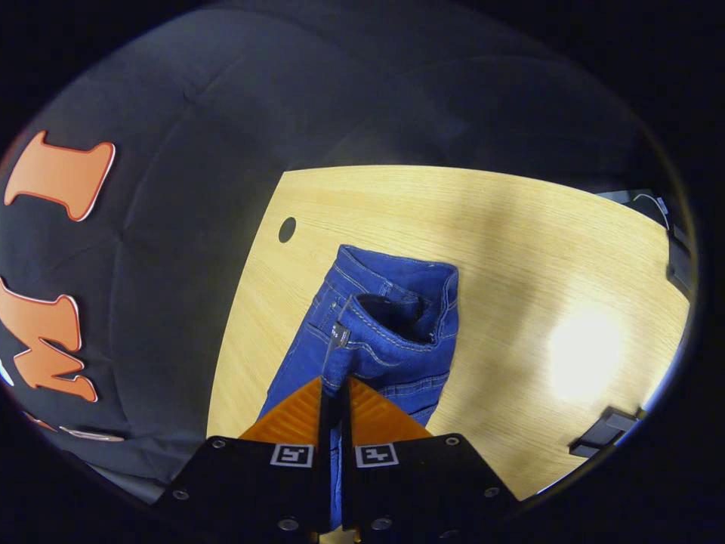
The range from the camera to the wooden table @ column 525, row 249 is 19.8 cm.
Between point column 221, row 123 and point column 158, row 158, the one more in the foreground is point column 158, row 158.
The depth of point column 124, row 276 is 31.0 cm.
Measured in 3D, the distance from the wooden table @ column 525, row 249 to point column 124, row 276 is 63.9 cm.
